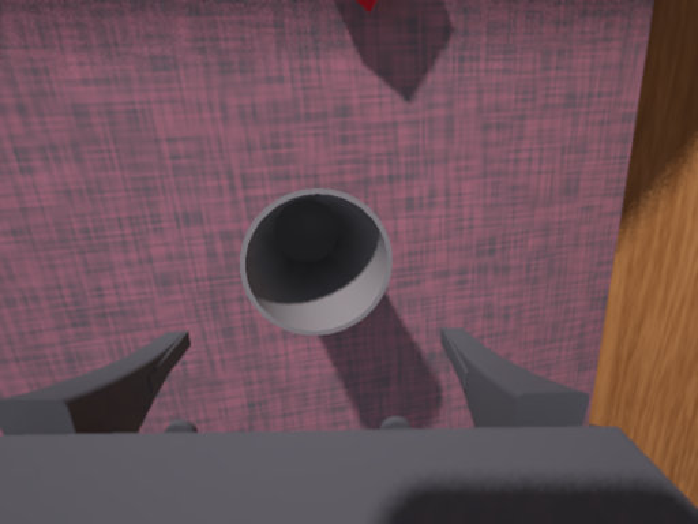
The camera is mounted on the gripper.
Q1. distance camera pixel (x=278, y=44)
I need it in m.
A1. About 0.261 m.

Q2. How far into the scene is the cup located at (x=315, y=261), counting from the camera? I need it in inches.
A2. Approximately 12.0 in.

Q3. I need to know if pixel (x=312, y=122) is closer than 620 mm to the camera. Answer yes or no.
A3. Yes

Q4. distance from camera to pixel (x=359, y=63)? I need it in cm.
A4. Its depth is about 27.4 cm.

